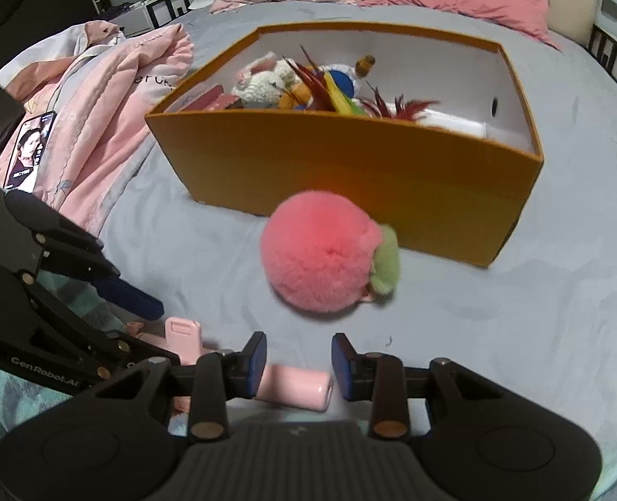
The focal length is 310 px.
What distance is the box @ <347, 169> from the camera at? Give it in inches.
7.7 in
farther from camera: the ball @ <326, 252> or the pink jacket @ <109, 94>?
The pink jacket
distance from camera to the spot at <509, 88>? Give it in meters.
0.206 m
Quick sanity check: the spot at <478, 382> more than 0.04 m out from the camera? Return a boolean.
True
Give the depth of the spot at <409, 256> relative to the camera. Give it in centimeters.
23.9 cm
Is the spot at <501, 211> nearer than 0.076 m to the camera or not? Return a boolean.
False
